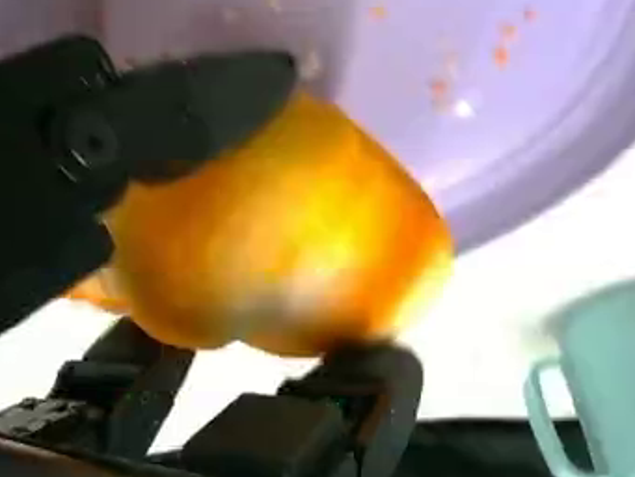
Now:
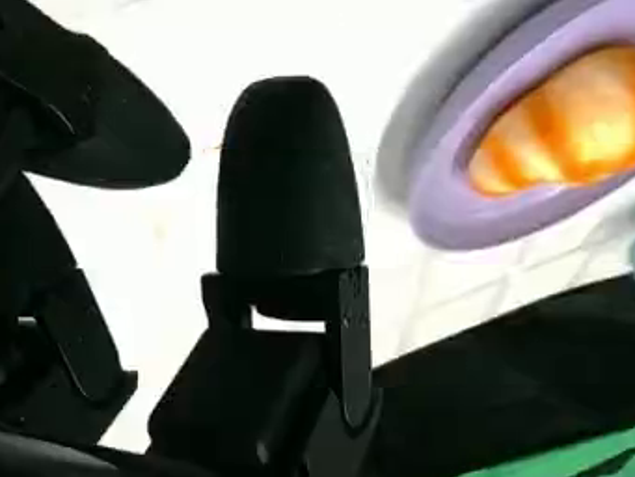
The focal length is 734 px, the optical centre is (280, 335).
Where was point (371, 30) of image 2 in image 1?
out of view
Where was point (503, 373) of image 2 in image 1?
out of view
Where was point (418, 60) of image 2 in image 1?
out of view
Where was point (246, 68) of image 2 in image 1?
out of view
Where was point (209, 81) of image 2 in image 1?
out of view
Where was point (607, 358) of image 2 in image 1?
out of view
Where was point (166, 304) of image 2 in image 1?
out of view
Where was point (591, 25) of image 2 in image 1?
out of view
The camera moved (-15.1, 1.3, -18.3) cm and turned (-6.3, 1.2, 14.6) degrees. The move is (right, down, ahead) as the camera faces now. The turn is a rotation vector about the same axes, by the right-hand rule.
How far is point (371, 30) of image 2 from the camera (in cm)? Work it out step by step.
Same point in image 1: out of view, so can't triangulate
Estimated depth ≈ 28.2 cm
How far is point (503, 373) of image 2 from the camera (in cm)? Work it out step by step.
Same point in image 1: out of view, so can't triangulate
Estimated depth ≈ 91.7 cm
